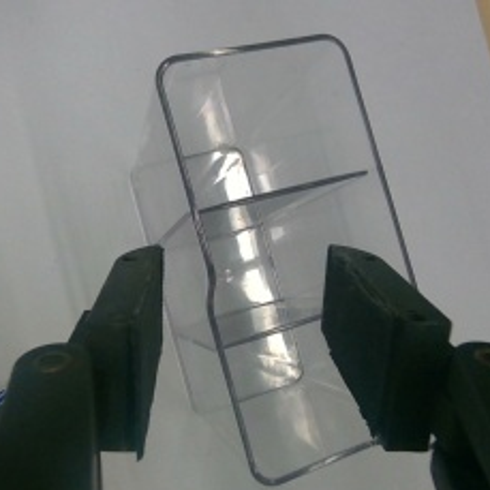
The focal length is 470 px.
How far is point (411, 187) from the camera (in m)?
0.262
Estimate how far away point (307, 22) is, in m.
0.258
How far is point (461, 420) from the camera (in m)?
0.065
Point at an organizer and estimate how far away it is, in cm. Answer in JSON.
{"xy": [257, 180], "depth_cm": 24.1}
